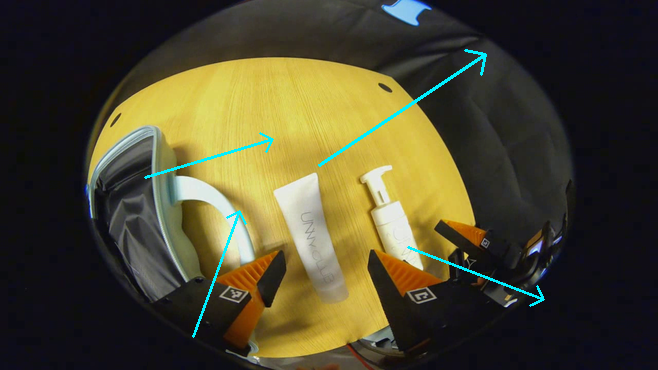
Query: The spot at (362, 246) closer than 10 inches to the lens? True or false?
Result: true
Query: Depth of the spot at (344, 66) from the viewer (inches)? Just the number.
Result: 13.9
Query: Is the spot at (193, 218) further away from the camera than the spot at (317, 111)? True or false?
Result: false
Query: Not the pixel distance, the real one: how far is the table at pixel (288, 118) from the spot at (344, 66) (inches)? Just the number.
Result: 13.5
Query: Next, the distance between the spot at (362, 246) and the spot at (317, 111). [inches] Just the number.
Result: 9.3
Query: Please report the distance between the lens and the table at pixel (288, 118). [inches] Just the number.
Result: 8.4
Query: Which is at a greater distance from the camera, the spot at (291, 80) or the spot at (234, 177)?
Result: spot at (291, 80)
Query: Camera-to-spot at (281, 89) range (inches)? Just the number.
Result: 9.0
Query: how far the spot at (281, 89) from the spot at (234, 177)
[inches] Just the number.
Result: 7.7
